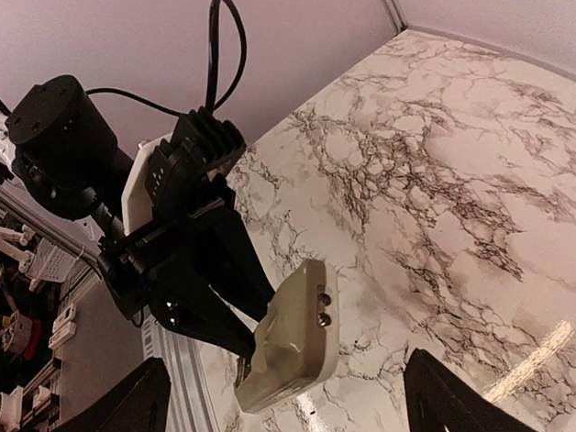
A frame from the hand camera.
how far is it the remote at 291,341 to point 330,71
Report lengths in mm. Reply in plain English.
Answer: It comes to 730 millimeters.
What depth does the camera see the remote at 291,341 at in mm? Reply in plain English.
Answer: Roughly 107 millimeters.
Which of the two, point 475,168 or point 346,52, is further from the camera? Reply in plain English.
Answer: That would be point 346,52.
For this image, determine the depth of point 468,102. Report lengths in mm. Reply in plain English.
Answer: Roughly 413 millimeters from the viewpoint.
